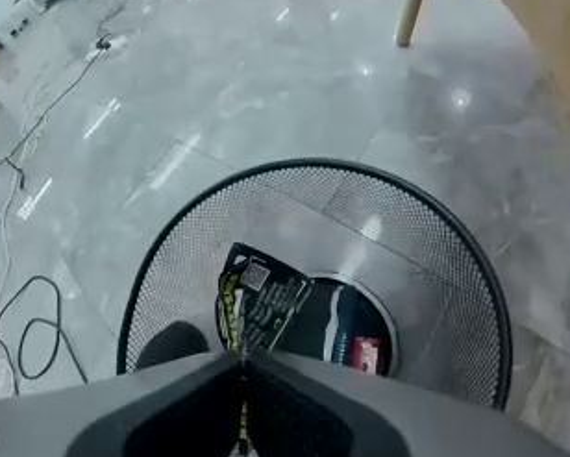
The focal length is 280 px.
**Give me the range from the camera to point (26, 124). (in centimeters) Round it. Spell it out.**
Ninety-three centimetres.

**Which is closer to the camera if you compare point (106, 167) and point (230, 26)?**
Point (106, 167).

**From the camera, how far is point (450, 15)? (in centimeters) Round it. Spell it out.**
Sixty-one centimetres.

